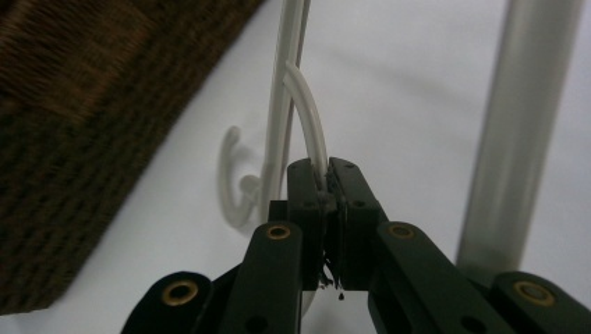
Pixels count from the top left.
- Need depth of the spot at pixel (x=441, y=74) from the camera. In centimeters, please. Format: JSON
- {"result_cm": 18.3}
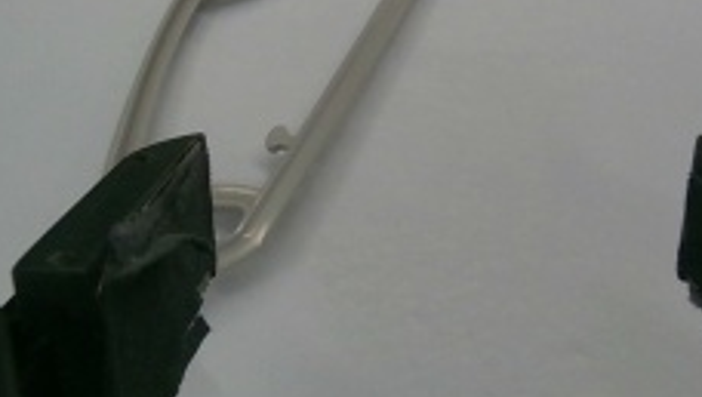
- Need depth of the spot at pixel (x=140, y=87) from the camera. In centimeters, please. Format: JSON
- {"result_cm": 27.2}
